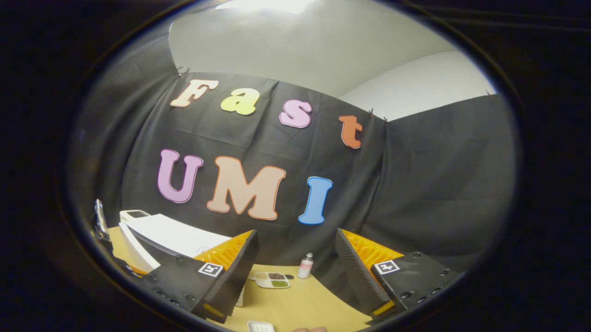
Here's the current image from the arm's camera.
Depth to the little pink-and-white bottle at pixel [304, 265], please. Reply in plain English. The little pink-and-white bottle at pixel [304, 265] sits 0.617 metres from the camera.
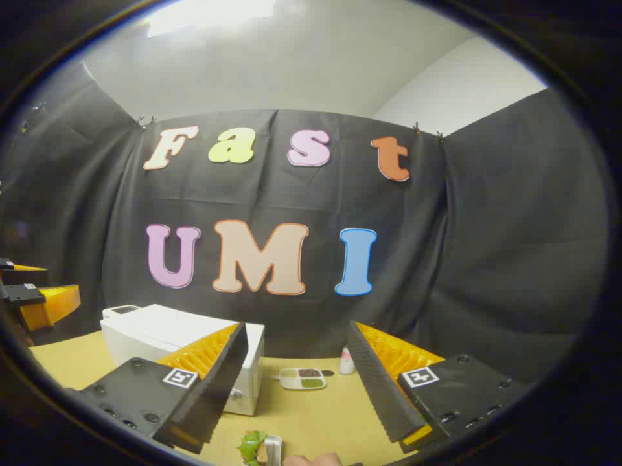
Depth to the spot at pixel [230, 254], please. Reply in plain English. The spot at pixel [230, 254] sits 0.781 metres from the camera.
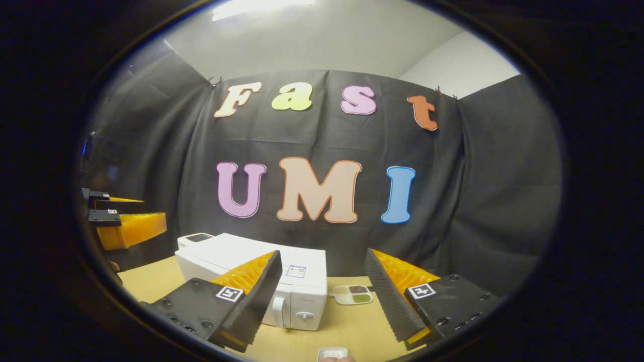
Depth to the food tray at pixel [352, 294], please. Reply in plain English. The food tray at pixel [352, 294] sits 0.527 metres from the camera.
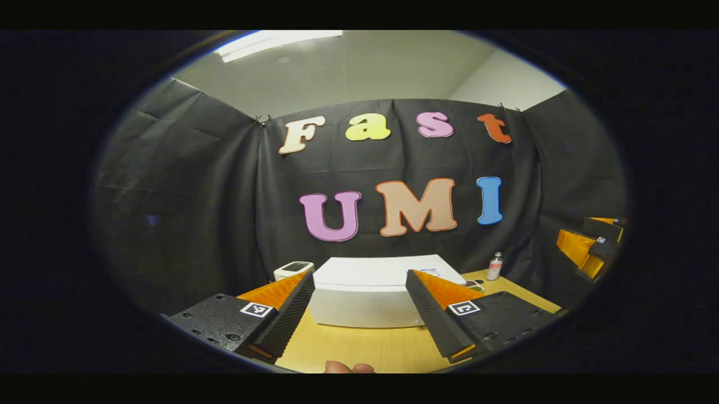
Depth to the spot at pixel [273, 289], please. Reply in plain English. The spot at pixel [273, 289] sits 0.103 metres from the camera.
